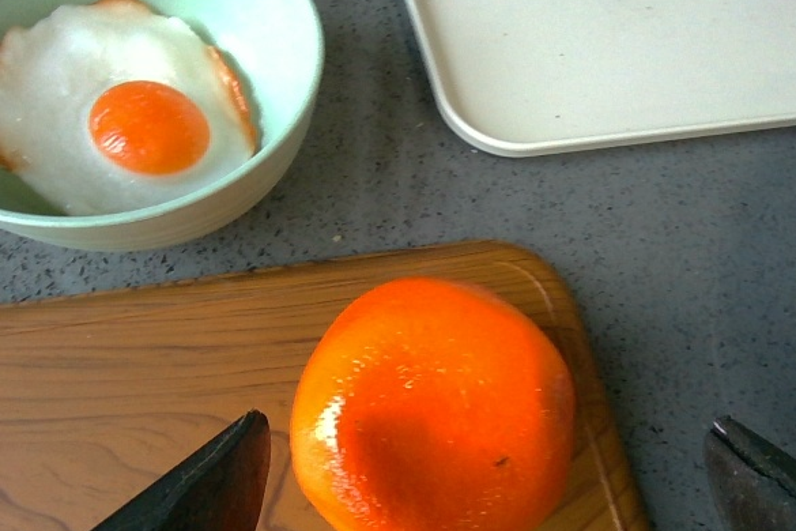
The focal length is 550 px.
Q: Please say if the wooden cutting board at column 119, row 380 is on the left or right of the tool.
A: Left
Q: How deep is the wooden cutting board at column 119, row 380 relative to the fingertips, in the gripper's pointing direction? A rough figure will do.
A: 6 centimeters
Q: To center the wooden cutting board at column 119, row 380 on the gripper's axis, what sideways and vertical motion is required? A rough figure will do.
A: 11 centimeters left; 3 centimeters down
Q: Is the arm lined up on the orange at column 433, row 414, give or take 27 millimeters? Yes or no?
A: Yes
